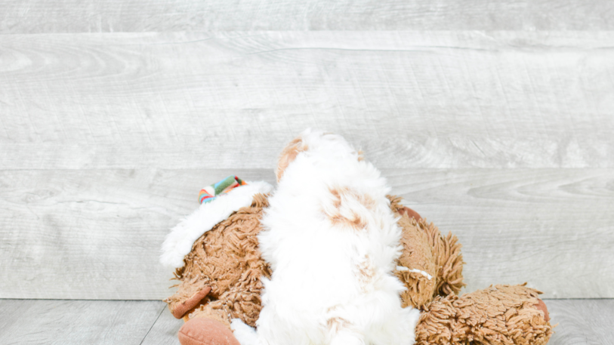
### How far from the brown teddy bear @ (418, 269) is the white fur trim on bear @ (207, 220), in cm?
21.6 centimetres or so.

### What's the range from the camera to the white fluffy puppy, in cm?
Close to 72.2 centimetres.

